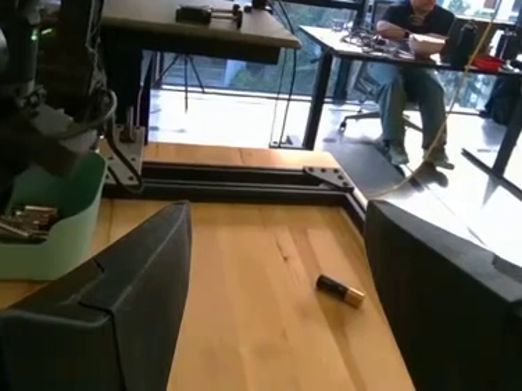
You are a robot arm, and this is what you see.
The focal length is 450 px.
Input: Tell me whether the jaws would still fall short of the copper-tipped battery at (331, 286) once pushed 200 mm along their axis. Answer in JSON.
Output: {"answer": true}
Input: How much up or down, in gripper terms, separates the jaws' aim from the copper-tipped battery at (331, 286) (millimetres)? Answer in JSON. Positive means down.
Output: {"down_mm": 244}
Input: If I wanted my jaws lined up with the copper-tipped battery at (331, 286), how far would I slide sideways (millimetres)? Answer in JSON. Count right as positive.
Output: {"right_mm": 80}
